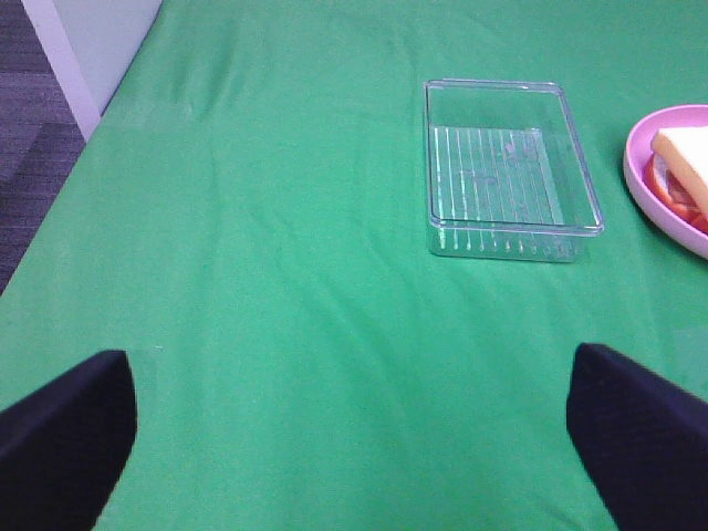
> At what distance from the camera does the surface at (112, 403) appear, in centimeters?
10.9 cm, roughly.
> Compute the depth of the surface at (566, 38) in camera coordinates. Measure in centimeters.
Looks like 68.5 cm.
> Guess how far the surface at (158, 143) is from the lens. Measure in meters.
0.543 m from the camera.
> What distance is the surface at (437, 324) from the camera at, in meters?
Maybe 0.417 m.
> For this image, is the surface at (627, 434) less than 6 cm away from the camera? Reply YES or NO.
NO
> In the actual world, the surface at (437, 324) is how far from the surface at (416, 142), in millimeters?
Close to 212 mm.
